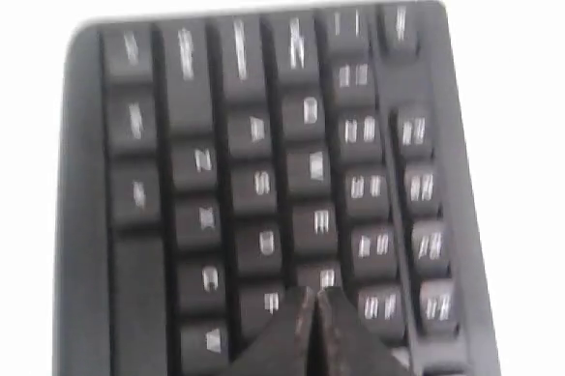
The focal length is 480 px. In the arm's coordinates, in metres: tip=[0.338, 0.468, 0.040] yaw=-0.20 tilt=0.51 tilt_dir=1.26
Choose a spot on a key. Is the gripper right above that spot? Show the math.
Key: at (188, 81)
Where the gripper would land: (305, 333)
Error right in the picture ≈ -0.041 m
Error up in the picture ≈ 0.082 m
Picture right, in the arm's axes = (cos(yaw), sin(yaw)) = (cos(-0.20), sin(-0.20)) = (0.980, -0.199)
Picture up, in the arm's axes = (-sin(yaw), cos(yaw)) = (0.199, 0.980)
Move = error right · picture right + error up · picture up = -0.041 · (0.980, -0.199) + 0.082 · (0.199, 0.980) = (-0.024, 0.089) m
Target = tip + move = (0.338, 0.468) + (-0.024, 0.089) = (0.314, 0.557) m
Distance to move = √((-0.024)² + 0.089²) = 0.092 m
Lined up (within 0.02 m)? 0.092 ≥ 0.02, so no
